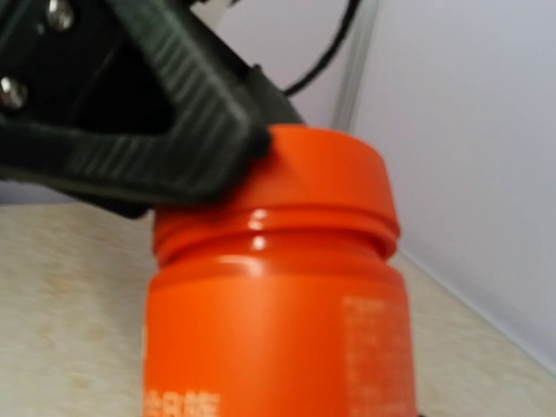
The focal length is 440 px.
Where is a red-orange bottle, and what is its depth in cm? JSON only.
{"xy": [279, 313], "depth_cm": 6.0}
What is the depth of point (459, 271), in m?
0.723
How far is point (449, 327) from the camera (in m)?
0.598
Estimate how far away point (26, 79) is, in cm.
9.3
